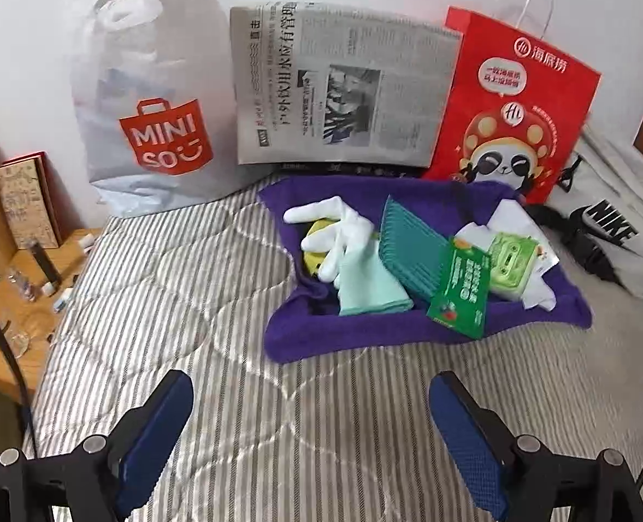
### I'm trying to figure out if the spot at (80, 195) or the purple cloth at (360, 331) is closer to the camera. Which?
purple cloth at (360, 331)

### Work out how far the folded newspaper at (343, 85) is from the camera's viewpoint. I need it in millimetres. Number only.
362

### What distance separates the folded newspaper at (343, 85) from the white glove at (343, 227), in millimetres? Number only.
184

